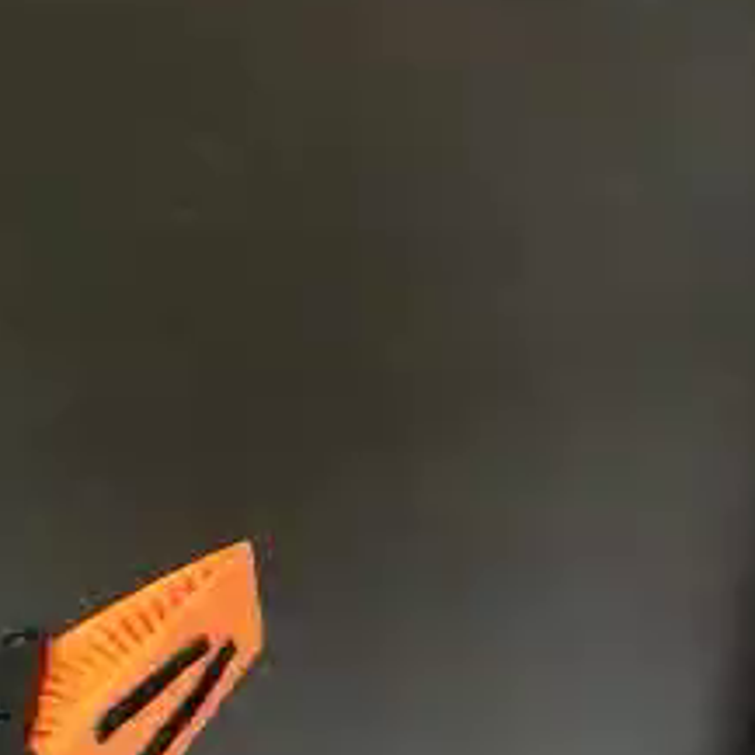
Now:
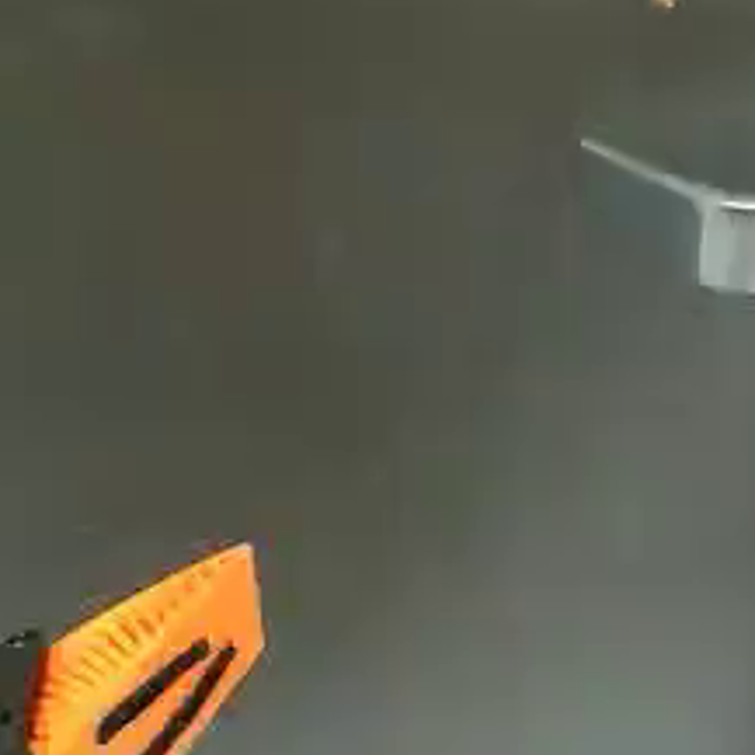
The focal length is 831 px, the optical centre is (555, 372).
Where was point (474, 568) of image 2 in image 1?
[492, 302]
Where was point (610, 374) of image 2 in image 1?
[604, 109]
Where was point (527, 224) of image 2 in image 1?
out of view
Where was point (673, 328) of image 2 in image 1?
[654, 70]
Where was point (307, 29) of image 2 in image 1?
out of view
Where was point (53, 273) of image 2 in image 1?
out of view
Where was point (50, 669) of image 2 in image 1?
on the gripper
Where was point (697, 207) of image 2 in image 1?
out of view
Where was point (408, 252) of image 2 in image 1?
out of view
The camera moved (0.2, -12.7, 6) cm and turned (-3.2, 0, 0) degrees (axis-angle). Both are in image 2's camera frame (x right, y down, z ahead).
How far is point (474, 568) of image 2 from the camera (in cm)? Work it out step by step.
Same point in image 1: (492, 302)
Lens distortion: small
With the camera's turn undone = (492, 302) rotated by (3.2, 0, 0) degrees = (492, 255)
Disparity in y = 255 - 568 = -313 px
Pixels from centre = 255 - 372 = -117 px
Depth = (focal length * move down - pixels from centre * move ahead) / disparity = (831 * (-12.7) - (-117) * 6) / (-313) = (-10553.7 - (-702)) / (-313) = -9851.7 / (-313) = 31.5 cm
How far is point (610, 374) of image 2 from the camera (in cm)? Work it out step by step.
Same point in image 1: (604, 109)
Lens distortion: small
With the camera's turn undone = (604, 109) rotated by (3.2, 0, 0) degrees = (605, 57)
Disparity in y = 57 - 374 = -317 px
Pixels from centre = 57 - 372 = -315 px
Depth = (focal length * move down - pixels from centre * move ahead) / disparity = (831 * (-12.7) - (-315) * 6) / (-317) = (-10553.7 - (-1890)) / (-317) = -8663.7 / (-317) = 27.3 cm
